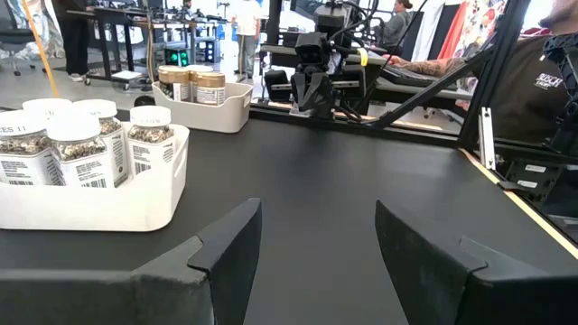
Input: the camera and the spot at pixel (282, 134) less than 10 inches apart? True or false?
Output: False
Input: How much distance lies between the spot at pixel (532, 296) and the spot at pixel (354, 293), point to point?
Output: 10.0 inches
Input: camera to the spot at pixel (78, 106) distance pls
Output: 13.1 inches
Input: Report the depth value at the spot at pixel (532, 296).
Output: 1.8 inches
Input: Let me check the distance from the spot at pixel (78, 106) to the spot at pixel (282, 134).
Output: 15.1 inches
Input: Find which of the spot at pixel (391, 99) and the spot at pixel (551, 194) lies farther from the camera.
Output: The spot at pixel (391, 99)
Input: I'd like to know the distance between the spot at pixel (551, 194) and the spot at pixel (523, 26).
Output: 18.1 inches
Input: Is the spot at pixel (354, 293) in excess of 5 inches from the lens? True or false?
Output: True
